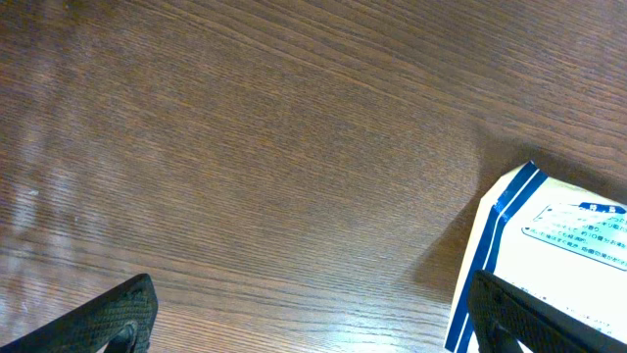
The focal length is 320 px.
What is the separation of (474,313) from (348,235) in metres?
0.122

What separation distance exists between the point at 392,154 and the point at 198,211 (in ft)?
0.422

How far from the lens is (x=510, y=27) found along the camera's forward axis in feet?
0.660

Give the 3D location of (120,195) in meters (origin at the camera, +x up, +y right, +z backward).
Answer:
(-0.011, -0.119, -0.193)

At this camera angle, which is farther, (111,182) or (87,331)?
(111,182)

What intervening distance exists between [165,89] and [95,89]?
0.128 ft

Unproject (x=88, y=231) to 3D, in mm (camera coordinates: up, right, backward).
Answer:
(-34, -139, -194)

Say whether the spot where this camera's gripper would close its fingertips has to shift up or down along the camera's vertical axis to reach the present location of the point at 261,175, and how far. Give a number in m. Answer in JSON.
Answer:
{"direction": "up", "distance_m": 0.035}

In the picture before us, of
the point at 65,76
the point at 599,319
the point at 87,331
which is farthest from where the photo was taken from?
the point at 599,319

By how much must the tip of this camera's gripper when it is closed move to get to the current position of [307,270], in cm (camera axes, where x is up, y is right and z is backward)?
(-2.8, -0.4, -11.7)

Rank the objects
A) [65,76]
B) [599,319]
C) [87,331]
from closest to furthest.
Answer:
[87,331] < [65,76] < [599,319]

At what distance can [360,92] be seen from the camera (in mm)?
198

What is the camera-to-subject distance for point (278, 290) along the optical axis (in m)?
0.213

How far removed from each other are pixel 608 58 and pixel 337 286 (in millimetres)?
238

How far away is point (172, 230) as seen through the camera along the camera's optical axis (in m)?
0.200

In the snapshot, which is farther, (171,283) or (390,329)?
(390,329)

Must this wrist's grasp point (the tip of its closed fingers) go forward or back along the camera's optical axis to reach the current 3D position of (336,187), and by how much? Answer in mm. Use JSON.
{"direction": "forward", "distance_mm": 111}

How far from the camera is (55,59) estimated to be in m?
0.178

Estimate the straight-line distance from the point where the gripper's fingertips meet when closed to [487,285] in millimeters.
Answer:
49

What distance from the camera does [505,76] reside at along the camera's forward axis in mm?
206

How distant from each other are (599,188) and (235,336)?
27.6 centimetres

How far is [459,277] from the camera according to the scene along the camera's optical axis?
0.212 metres

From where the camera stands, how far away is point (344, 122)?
0.200 meters

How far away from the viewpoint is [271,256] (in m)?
0.209

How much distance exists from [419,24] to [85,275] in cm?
26.1

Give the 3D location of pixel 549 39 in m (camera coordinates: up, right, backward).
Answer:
(0.089, 0.153, -0.205)

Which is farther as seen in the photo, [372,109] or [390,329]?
[390,329]
